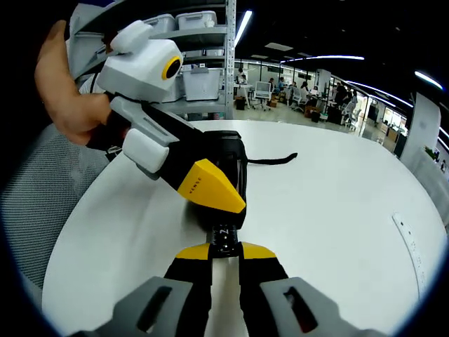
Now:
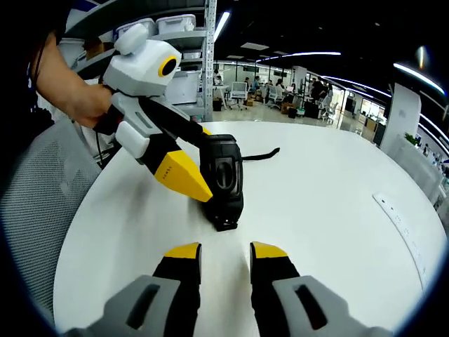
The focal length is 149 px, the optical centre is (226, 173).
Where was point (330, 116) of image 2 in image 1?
[353, 122]
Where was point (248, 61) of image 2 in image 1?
[272, 61]
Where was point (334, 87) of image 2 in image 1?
[357, 93]
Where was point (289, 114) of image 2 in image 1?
[312, 118]
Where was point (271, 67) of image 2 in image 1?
[295, 69]
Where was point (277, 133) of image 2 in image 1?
[297, 137]
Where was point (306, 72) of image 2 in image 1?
[330, 76]
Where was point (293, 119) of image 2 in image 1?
[316, 123]
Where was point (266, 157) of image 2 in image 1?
[282, 162]
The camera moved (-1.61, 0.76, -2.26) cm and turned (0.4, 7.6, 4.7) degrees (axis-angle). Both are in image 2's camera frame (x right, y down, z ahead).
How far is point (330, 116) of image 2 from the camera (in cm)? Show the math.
Match in image 1: (353, 122)
Lens distortion: too large to triangulate
Estimated depth ≈ 404.3 cm
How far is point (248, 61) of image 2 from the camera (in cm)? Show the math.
Match in image 1: (272, 61)
Lens distortion: too large to triangulate
Estimated depth ≈ 474.6 cm
